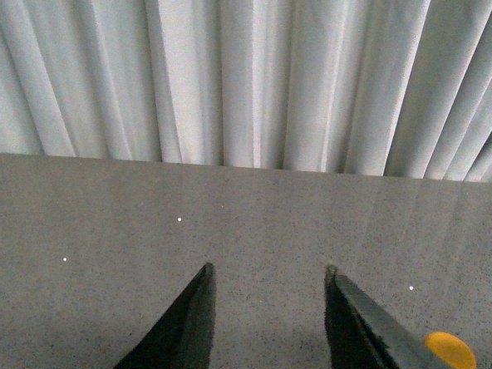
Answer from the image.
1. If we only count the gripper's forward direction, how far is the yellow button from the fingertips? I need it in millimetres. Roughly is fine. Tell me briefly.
Roughly 97 millimetres ahead of the tips.
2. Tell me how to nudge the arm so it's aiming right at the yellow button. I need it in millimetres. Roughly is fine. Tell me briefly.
Roughly 166 millimetres to the right and 169 millimetres down.
